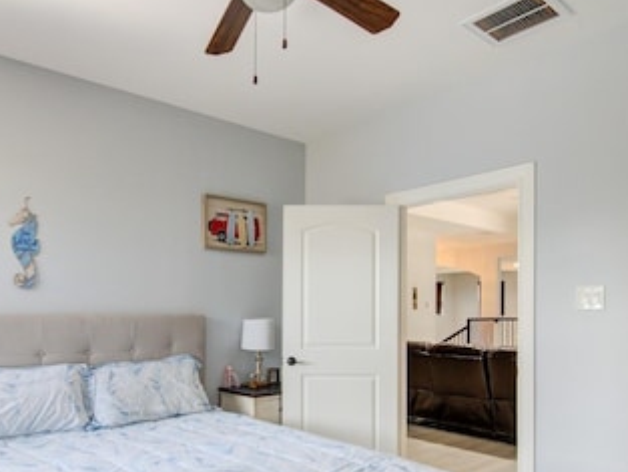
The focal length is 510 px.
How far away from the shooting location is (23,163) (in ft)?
9.17

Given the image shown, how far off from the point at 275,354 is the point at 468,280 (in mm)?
8620

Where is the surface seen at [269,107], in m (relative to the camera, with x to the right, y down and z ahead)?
(-0.36, -0.89, 3.82)

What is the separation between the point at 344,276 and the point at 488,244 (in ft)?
22.3

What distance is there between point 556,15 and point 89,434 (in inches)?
123

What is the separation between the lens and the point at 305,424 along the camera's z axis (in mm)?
3532

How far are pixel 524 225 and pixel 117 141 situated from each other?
8.42ft

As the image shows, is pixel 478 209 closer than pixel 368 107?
No

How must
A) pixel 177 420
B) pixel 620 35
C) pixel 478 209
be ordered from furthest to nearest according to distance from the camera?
pixel 478 209, pixel 620 35, pixel 177 420

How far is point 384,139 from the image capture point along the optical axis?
4092mm

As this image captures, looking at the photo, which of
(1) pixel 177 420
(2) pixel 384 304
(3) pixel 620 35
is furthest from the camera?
(2) pixel 384 304

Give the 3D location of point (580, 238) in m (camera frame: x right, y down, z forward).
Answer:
(1.40, 0.05, 3.10)

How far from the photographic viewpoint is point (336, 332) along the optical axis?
3719mm

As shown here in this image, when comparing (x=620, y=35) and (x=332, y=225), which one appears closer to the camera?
(x=620, y=35)

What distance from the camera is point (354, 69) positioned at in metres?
3.37

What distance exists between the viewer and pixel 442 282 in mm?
12046

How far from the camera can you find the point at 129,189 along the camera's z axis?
10.8ft

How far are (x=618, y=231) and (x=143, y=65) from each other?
2765mm

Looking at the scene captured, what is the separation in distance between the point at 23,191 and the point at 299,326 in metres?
2.06

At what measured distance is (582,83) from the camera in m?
3.21

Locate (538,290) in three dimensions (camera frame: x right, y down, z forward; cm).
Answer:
(125, 35, 319)

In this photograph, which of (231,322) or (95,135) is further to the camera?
(231,322)

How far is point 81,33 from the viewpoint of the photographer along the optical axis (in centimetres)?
268
